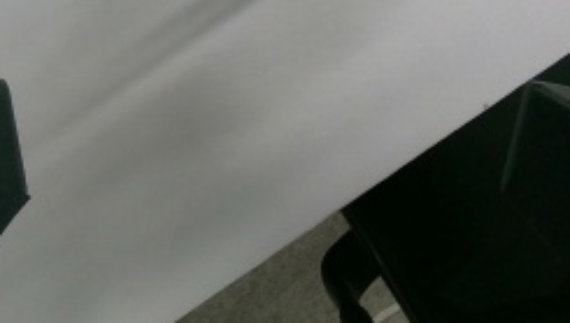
Please tell me the depth of the spot at [287, 124] as seen from the camera. No need to be exact. 15 centimetres.
distance from camera to the spot at [271, 275]? No need to be exact. 94 centimetres.
How far into the scene is the spot at [257, 166], counting from the camera? No need to be exact. 15 centimetres.
Figure out whether the spot at [310, 296] or the spot at [89, 296] is nearer the camera. The spot at [89, 296].
Estimate, in the real 3D scene, the distance from the spot at [89, 296] to the spot at [271, 275]. No need to be exact. 80 centimetres.
distance camera the spot at [412, 73]
No need to be exact. 16 centimetres.
Is the spot at [373, 59] out past 20 centimetres from the camera? Yes or no? No.
